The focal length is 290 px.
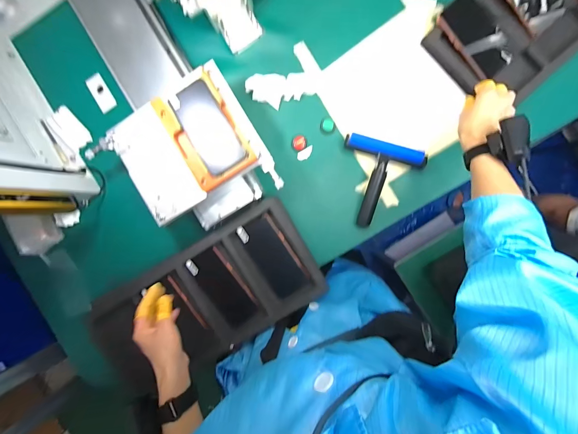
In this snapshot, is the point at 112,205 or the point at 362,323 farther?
the point at 112,205

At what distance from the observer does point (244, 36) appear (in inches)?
23.70

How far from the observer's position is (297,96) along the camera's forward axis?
608 mm

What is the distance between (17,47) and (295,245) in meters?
0.732

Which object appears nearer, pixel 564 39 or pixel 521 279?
pixel 521 279

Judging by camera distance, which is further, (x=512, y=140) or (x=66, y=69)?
(x=66, y=69)

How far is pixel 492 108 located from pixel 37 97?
910 millimetres

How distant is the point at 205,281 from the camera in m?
0.601

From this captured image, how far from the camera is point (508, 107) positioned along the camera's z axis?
47.2cm

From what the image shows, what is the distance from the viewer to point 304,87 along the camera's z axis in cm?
61.1

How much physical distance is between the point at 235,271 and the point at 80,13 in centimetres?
58.3

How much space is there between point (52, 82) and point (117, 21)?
21.3 cm

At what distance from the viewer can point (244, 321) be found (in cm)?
60.9

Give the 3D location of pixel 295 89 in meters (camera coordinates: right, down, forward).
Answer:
(0.014, -0.265, 0.609)

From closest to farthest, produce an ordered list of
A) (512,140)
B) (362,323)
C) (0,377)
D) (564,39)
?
1. (512,140)
2. (362,323)
3. (564,39)
4. (0,377)

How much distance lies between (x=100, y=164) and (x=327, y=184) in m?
0.490

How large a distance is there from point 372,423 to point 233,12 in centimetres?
65.0

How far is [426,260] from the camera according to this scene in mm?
810

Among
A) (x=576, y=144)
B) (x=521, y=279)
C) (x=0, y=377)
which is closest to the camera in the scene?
(x=521, y=279)

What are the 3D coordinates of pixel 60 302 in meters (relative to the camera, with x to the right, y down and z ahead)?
(-0.518, 0.195, 0.665)

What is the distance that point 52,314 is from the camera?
2.179 ft

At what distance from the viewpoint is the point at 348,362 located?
0.289 m

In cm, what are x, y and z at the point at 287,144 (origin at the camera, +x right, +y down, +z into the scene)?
(-0.4, -15.5, 62.4)
